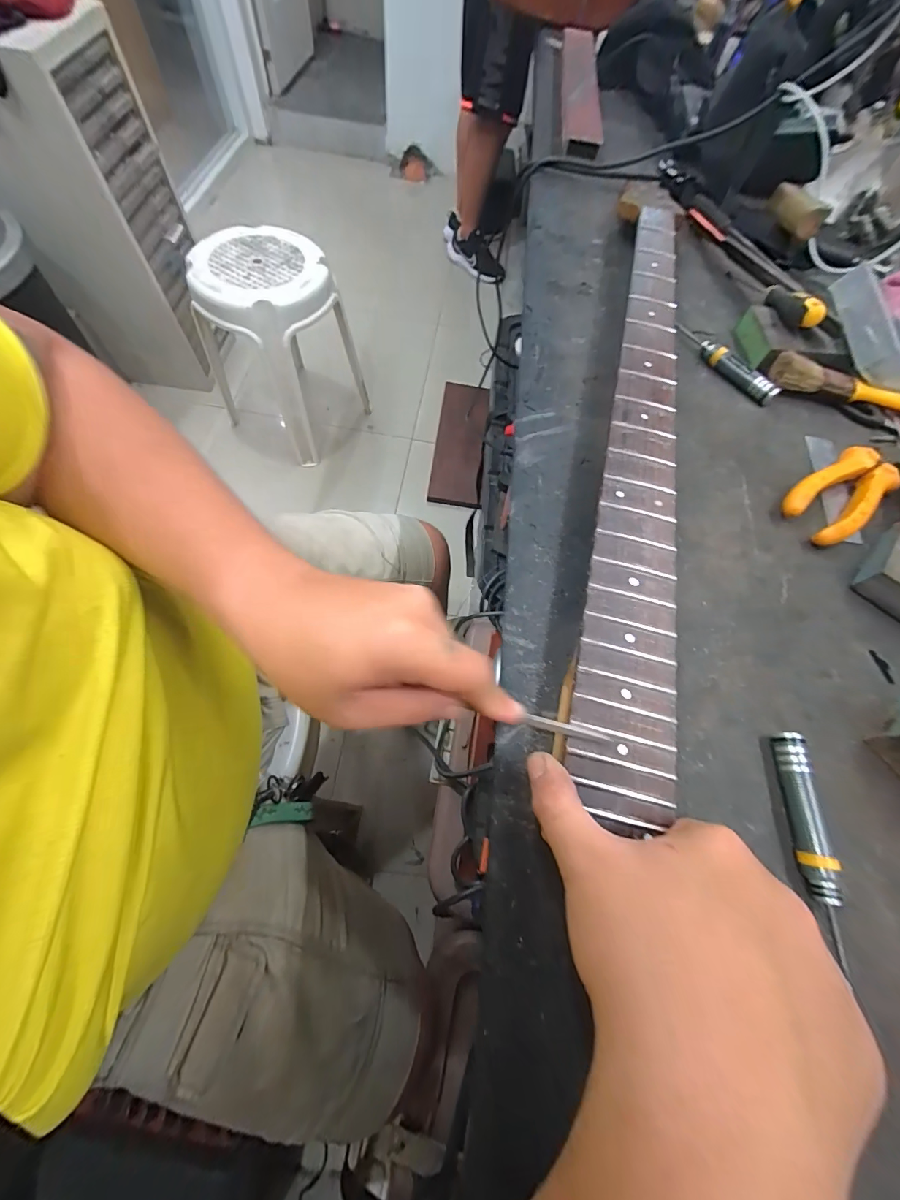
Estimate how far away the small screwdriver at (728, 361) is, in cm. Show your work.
Opposite edges: (676, 324), (773, 399)
True size across the line of sight ≈ 12.4 cm
Apparent size = √((773 − 676)² + (399 − 324)²) = 123 px
Focal length ≈ 410 px
Distance from the camera = focal length × true size / apparent size = 410 × 12.4 / 123 = 41.3 cm
